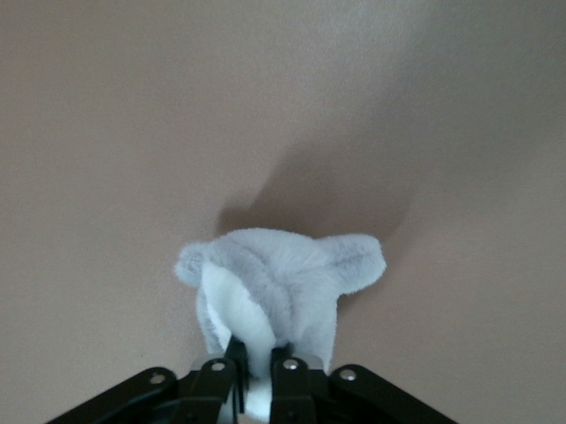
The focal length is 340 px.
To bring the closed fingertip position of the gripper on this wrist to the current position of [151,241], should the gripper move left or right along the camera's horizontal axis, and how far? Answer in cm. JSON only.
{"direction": "left", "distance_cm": 7.5}

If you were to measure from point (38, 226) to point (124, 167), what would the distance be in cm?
7.7

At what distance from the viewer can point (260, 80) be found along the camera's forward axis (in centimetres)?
19.1

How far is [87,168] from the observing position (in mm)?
214

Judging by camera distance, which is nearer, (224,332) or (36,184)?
(224,332)

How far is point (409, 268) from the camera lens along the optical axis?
20.4 cm

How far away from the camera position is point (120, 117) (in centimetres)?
20.5

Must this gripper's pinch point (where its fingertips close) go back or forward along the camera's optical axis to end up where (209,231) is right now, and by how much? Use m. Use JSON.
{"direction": "forward", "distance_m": 0.049}

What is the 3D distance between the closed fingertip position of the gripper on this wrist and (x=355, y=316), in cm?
7.5

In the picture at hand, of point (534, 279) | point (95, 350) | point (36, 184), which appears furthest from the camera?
point (95, 350)

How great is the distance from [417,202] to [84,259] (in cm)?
21.6

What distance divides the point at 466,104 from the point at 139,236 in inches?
8.17

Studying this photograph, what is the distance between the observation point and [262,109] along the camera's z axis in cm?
19.4

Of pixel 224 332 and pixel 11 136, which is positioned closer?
pixel 224 332

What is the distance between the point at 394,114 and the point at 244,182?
0.093 meters

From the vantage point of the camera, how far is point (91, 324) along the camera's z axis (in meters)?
0.238

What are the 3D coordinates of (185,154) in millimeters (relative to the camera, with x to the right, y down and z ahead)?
(-60, -36, 205)

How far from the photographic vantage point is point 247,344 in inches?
5.28

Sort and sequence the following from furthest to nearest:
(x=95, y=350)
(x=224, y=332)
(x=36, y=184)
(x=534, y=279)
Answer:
(x=95, y=350)
(x=36, y=184)
(x=534, y=279)
(x=224, y=332)

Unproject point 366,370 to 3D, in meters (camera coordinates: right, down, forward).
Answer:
(0.027, 0.052, 0.112)

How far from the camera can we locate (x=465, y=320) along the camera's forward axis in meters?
0.207

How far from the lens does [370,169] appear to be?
7.65 inches

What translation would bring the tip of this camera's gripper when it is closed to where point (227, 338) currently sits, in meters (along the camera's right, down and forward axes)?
(-0.014, -0.005, -0.015)

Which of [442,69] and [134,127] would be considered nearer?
[442,69]

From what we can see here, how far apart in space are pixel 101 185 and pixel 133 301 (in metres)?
0.080

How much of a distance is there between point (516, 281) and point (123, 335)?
0.255m

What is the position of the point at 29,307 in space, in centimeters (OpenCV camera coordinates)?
(-18.2, 6.7, 24.2)
